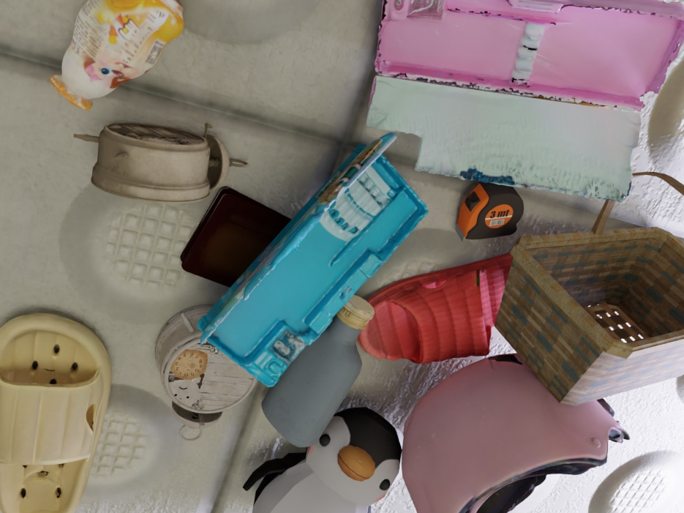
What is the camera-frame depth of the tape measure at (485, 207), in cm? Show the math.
Opposite edges: (457, 211), (523, 210)
Actual size parallel to the image plane ≈ 6.5 cm
Apparent size = √((523 − 457)² + (211 − 210)²) = 66 px
Focal length ≈ 670 px
Distance from the camera = focal length × actual size / apparent size = 670 × 6.5 / 66 = 66.0 cm
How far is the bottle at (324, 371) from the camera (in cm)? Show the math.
Opposite edges: (367, 301), (280, 435)
Actual size parallel to the image plane ≈ 16.2 cm
Apparent size = √((367 − 280)² + (435 − 301)²) = 160 px
Distance from the camera = focal length × actual size / apparent size = 670 × 16.2 / 160 = 67.8 cm
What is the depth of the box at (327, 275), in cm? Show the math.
Opposite edges: (396, 137), (209, 344)
Actual size parallel to the image plane ≈ 24.4 cm
Apparent size = √((396 − 209)² + (344 − 137)²) = 279 px
Distance from the camera = focal length × actual size / apparent size = 670 × 24.4 / 279 = 58.6 cm
